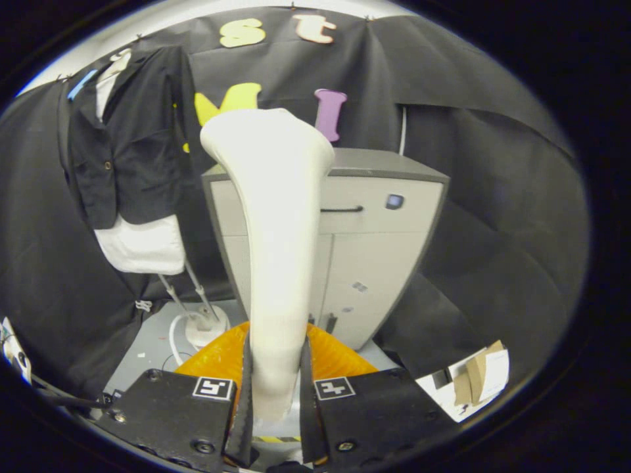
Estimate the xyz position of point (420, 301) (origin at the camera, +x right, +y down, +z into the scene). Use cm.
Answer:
(45.7, 30.8, 77.8)

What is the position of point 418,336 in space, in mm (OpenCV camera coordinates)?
(423, 435, 663)

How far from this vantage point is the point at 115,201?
0.795 ft

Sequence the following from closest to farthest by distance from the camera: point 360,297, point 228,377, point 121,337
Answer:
point 228,377 → point 360,297 → point 121,337

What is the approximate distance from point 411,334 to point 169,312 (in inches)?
43.28

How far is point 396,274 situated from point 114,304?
116.7 cm

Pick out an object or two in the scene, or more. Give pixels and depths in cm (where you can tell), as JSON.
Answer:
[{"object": "grey cabinet", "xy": [372, 244]}, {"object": "white shirt", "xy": [142, 246]}, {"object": "black jacket", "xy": [132, 142]}, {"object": "slanted stand", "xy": [194, 289]}, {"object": "floor", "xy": [148, 341], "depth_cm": 58.3}]

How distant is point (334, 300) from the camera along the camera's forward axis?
0.428 m

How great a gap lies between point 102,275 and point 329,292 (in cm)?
98.0

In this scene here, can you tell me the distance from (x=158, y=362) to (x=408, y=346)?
98.6cm

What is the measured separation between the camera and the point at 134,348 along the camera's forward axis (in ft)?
1.694

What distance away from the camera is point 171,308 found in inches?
32.09

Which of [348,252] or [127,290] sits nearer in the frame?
[348,252]

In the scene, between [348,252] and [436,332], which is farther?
[436,332]

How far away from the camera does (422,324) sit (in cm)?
69.4

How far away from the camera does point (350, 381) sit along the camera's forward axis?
64 millimetres

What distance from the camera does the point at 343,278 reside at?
393mm

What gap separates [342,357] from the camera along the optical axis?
92mm
